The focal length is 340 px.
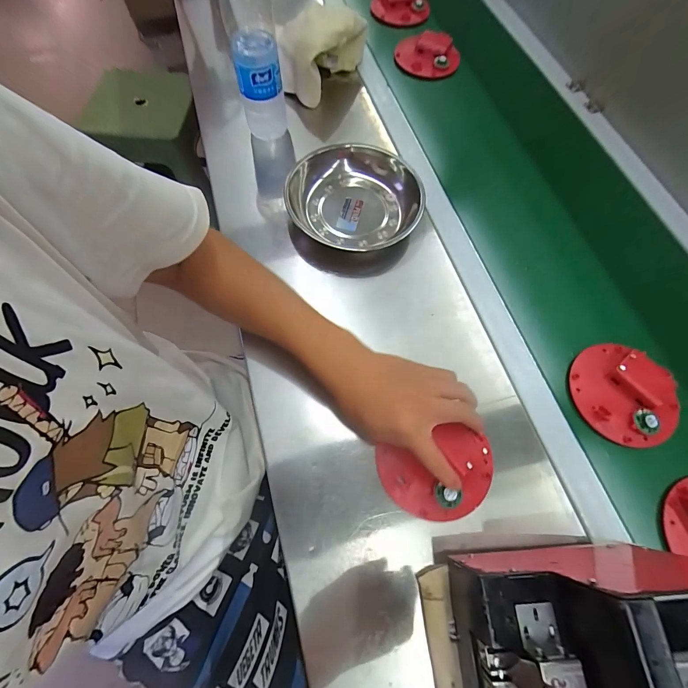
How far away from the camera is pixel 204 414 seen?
376 mm

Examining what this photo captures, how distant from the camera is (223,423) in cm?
40.4

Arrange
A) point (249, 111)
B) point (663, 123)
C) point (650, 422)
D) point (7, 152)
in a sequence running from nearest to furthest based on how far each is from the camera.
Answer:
point (7, 152)
point (650, 422)
point (249, 111)
point (663, 123)

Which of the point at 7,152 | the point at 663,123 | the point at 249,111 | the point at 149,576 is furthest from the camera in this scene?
the point at 663,123

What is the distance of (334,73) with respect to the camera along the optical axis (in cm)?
61.5

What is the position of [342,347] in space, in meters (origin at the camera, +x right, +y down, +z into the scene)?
(-0.001, 0.003, 0.340)

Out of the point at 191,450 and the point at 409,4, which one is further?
the point at 409,4

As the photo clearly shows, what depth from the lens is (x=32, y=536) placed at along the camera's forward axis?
0.203 meters

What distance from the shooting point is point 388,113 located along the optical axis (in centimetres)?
64.4

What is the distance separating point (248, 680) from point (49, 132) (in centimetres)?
57.1

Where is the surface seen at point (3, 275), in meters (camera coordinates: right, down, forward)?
(-0.185, -0.037, 0.183)

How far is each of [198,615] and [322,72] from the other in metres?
0.857

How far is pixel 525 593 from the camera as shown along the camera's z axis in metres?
0.248

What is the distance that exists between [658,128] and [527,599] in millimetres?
905

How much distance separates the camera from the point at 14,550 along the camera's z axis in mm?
192

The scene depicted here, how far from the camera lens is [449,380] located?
0.348 m

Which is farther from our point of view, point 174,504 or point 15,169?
point 174,504

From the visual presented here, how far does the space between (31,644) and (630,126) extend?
1.133m

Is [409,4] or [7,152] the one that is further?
[409,4]

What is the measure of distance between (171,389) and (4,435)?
0.476ft

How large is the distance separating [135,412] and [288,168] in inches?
18.09

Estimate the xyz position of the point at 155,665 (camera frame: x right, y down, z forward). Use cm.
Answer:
(-21.8, 37.3, 39.0)

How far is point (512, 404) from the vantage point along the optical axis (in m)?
0.395
